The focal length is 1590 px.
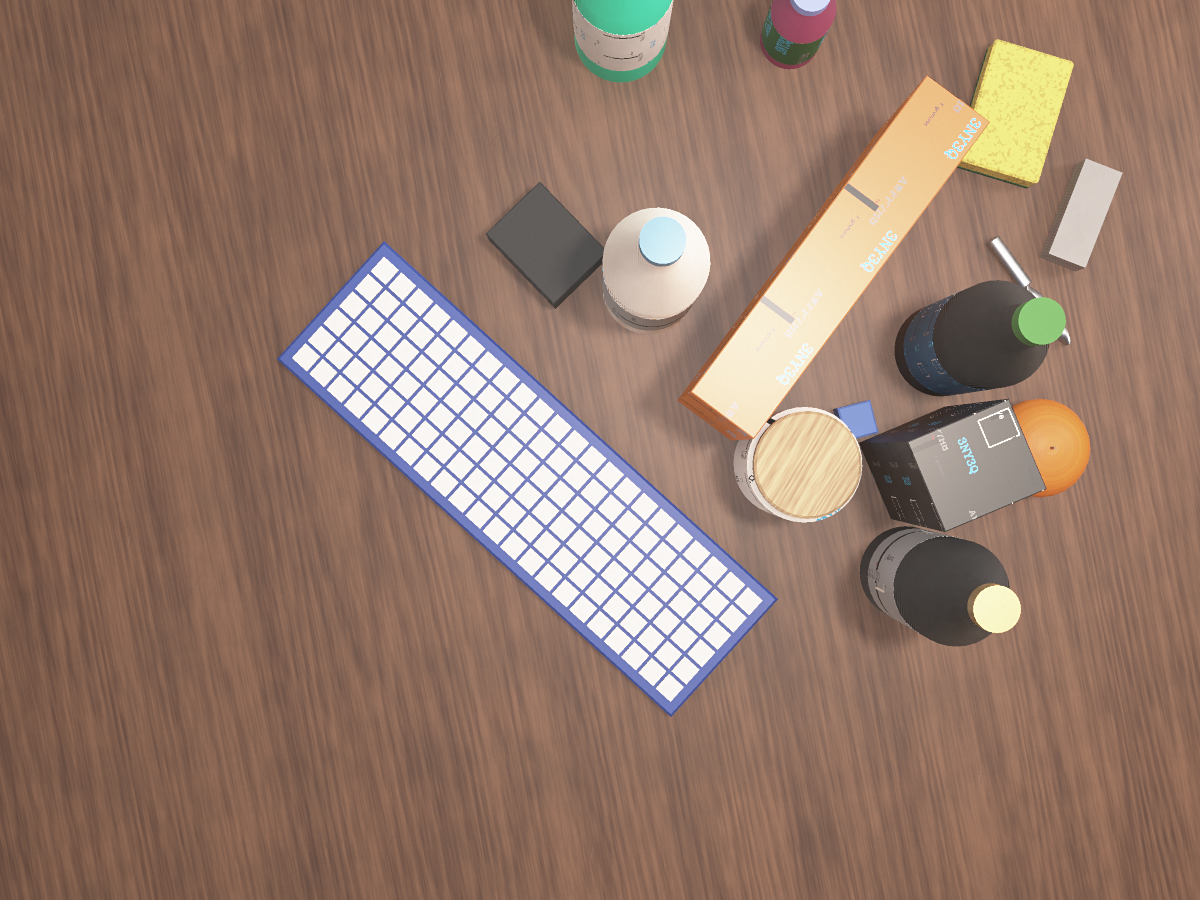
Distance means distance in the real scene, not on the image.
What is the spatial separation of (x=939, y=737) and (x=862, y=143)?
0.493 metres

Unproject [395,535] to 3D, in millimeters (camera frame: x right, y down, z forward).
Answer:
(-168, 70, 1309)

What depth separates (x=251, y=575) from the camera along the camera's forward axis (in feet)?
4.295

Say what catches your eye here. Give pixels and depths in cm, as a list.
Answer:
- block (1081, 215): 128.1 cm

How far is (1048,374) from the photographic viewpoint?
130.9 centimetres

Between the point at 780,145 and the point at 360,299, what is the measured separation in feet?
1.202

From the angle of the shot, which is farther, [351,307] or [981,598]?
[351,307]

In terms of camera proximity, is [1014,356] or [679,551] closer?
[1014,356]

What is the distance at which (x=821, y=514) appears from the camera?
1.164m

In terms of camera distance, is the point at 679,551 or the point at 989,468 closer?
the point at 989,468

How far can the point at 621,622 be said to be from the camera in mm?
1292

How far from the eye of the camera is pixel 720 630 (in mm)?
1292

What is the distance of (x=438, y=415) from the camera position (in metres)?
1.292

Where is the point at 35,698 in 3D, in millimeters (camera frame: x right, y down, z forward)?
(-464, 204, 1309)

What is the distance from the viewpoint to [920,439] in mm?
1102

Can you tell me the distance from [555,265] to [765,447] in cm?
23.6

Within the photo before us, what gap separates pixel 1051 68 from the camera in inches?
50.37

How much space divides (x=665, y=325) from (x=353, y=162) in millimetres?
299
